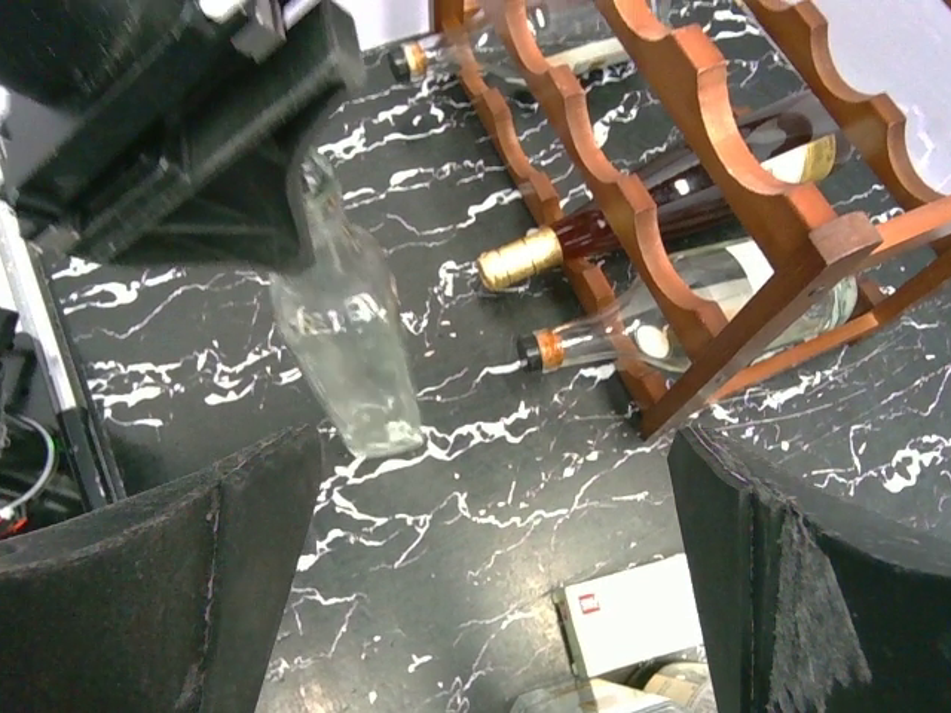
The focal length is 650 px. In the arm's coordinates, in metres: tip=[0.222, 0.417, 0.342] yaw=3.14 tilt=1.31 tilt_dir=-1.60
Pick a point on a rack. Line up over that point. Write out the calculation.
Rack: at (820, 245)
Where the gripper would land: (477, 588)
Gap right in the picture ~ 0.128 m
Gap up in the picture ~ 0.098 m
Picture right, in the arm's axes = (cos(yaw), sin(yaw)) = (cos(3.14), sin(3.14)) = (-1.000, 0.002)
Picture up, in the arm's axes = (-sin(yaw), cos(yaw)) = (-0.002, -1.000)
Move = gap right * picture right + gap up * picture up = 0.128 * (-1.000, 0.002) + 0.098 * (-0.002, -1.000) = (-0.128, -0.098) m
Goal = tip + move = (0.222, 0.417) + (-0.128, -0.098) = (0.094, 0.319) m
Length of the move = sqrt((-0.128)**2 + (-0.098)**2) = 0.161 m
Lined up before moving (within 0.02 m)? 0.161 >= 0.02, so no
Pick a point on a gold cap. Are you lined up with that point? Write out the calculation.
Gold cap: at (528, 256)
Where the gripper would land: (477, 588)
Gap right in the picture ~ 0.033 m
Gap up in the picture ~ 0.236 m
Picture right, in the arm's axes = (cos(yaw), sin(yaw)) = (cos(3.14), sin(3.14)) = (-1.000, 0.002)
Picture up, in the arm's axes = (-sin(yaw), cos(yaw)) = (-0.002, -1.000)
Move = gap right * picture right + gap up * picture up = 0.033 * (-1.000, 0.002) + 0.236 * (-0.002, -1.000) = (-0.033, -0.236) m
Goal = tip + move = (0.222, 0.417) + (-0.033, -0.236) = (0.189, 0.181) m
Length of the move = sqrt((-0.033)**2 + (-0.236)**2) = 0.238 m
Lined up (within 0.02 m)? 0.238 >= 0.02, so no
